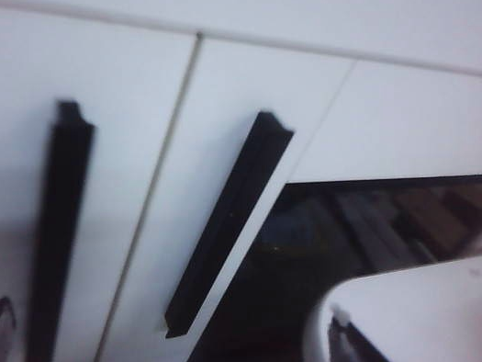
Q: What's the along-axis gap between the gripper tips and the handle at (267, 141)? Reply in plain English.
A: About 3 inches.
Q: Identify whether the handle at (267, 141) is left or right of the gripper in the image. Reply in plain English.
A: Right, judging by the image.
